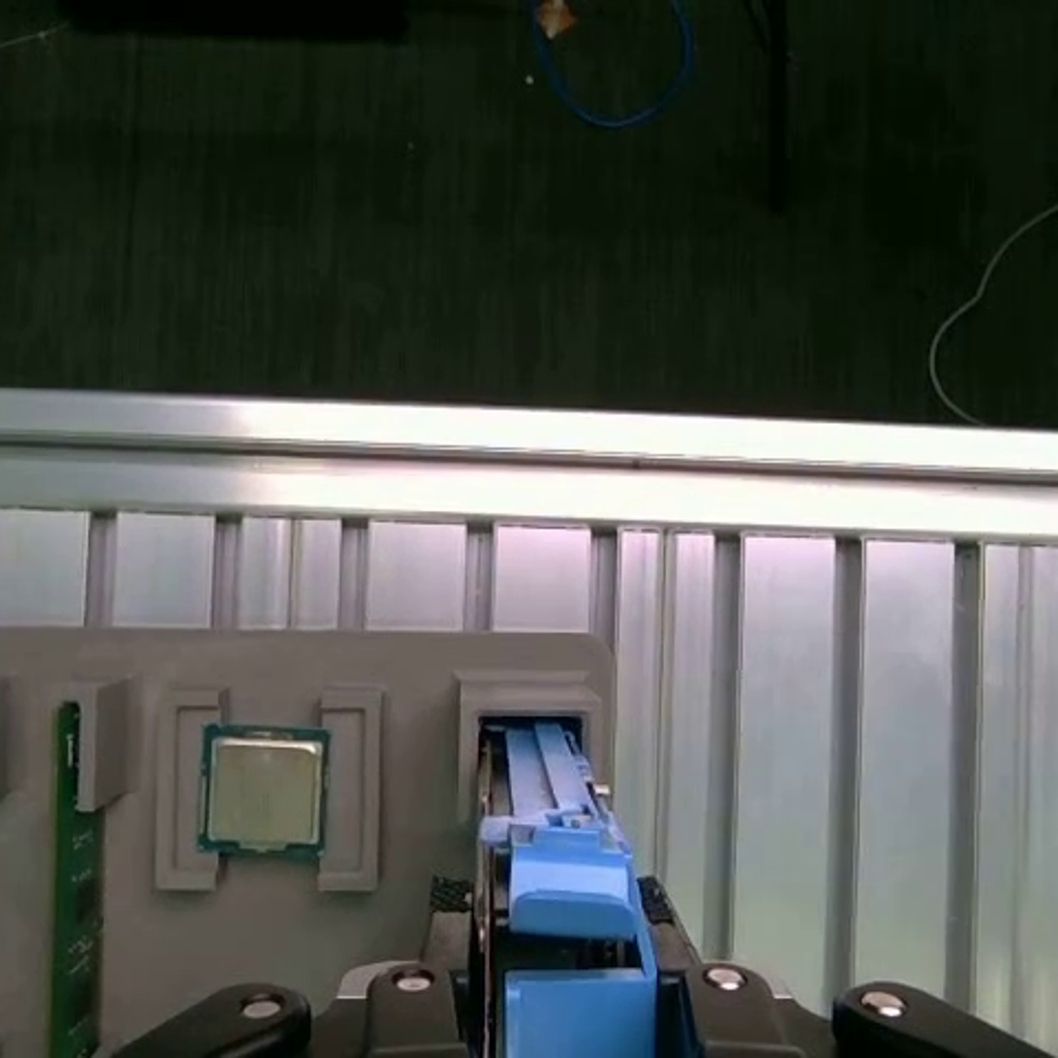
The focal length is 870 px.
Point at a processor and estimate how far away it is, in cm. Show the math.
Location: (263, 790)
Opposite edges: (202, 788), (328, 793)
Size in the image = sqrt((328 - 202)**2 + (793 - 788)**2) = 126 px
Physical size ~ 3.6 cm
Depth = focal length * physical size / size in the image = 870 * 3.6 / 126 = 24.9 cm
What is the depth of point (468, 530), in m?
0.279
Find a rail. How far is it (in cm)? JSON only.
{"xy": [556, 884], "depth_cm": 12.7}
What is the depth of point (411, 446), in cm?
27.7
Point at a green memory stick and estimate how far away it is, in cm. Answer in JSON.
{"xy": [71, 884], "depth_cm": 24.4}
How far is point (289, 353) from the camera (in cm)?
109.0
